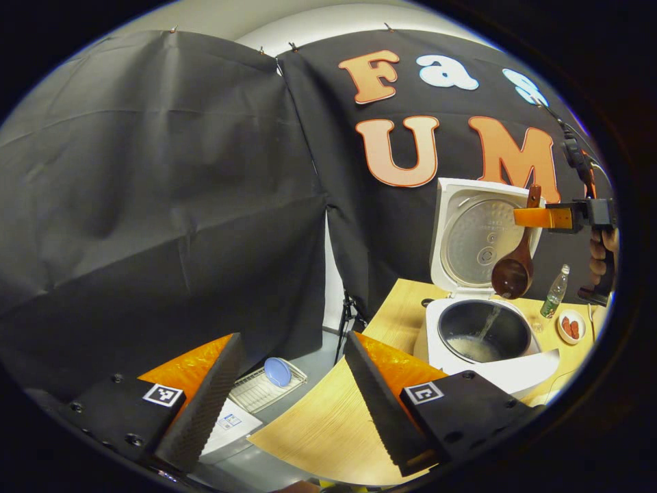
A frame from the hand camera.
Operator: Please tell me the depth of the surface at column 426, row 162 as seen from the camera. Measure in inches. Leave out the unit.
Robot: 28.3
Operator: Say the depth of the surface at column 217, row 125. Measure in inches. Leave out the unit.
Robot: 20.6
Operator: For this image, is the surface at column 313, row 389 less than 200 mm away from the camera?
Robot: No.
